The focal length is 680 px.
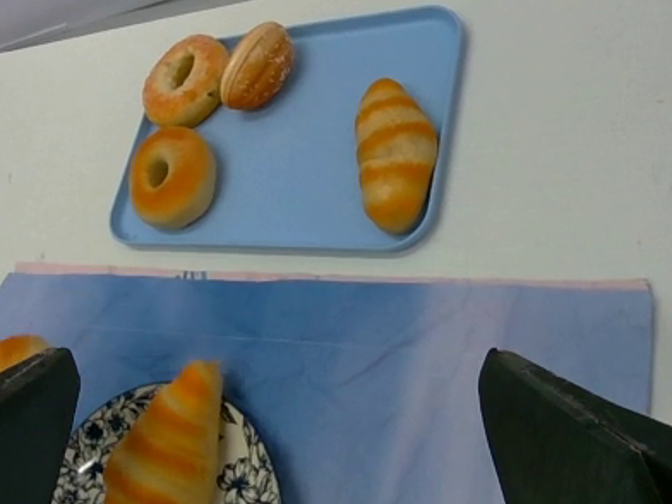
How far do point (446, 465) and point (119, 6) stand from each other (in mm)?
632

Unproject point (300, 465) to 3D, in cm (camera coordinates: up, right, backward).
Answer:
(-14.3, -2.4, -45.0)

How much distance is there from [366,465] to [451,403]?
0.068 m

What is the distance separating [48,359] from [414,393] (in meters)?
0.339

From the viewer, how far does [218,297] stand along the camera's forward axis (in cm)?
53.8

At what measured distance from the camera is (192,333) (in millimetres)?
532

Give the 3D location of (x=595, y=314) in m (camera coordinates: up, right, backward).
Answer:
(-0.038, 0.156, -0.423)

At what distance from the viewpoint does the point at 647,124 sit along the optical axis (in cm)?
46.4

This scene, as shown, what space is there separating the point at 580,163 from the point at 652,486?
0.415m

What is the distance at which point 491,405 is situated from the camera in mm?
145

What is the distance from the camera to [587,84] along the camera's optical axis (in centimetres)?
49.5

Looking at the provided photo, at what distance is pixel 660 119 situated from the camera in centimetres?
46.2

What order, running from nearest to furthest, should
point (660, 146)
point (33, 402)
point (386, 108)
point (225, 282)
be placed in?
point (33, 402) < point (660, 146) < point (386, 108) < point (225, 282)

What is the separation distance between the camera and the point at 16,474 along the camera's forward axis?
4.32 inches

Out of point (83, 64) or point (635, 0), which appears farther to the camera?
point (83, 64)

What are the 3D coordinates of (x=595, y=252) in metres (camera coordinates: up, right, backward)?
(-0.001, 0.162, -0.440)

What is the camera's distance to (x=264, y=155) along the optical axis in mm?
582

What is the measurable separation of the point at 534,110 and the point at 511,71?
42 mm

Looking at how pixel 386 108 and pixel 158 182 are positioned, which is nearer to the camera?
pixel 386 108

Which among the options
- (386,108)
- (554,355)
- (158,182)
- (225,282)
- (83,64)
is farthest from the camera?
(83,64)

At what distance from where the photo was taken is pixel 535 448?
120 mm

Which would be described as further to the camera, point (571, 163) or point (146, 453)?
point (571, 163)

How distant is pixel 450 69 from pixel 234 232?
21.6cm
